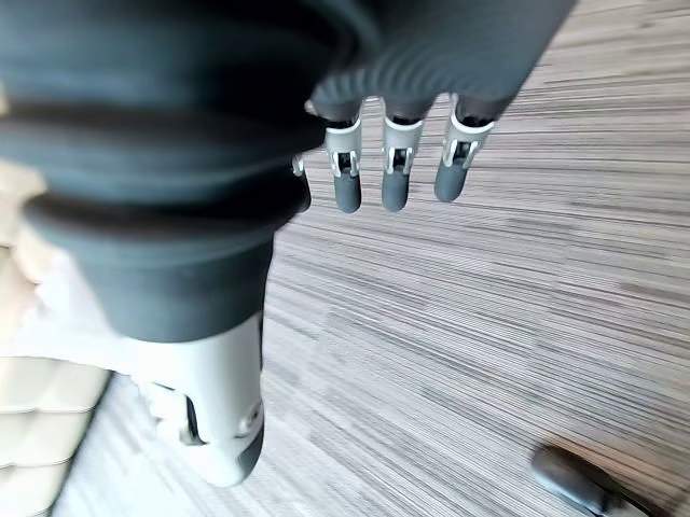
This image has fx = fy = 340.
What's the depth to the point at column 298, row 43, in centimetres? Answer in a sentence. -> The estimated depth of the point at column 298, row 43 from the camera is 5 centimetres.
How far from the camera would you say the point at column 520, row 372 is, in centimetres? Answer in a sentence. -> Looking through the camera, the point at column 520, row 372 is about 56 centimetres away.
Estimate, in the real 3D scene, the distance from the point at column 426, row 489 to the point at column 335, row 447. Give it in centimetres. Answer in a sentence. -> The segment joining the point at column 426, row 489 and the point at column 335, row 447 has a length of 19 centimetres.
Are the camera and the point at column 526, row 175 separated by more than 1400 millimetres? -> no
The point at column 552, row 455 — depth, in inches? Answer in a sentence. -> The range from the camera to the point at column 552, row 455 is 20 inches.
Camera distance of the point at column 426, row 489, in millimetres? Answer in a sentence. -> Seen from the camera, the point at column 426, row 489 lies at a depth of 584 millimetres.
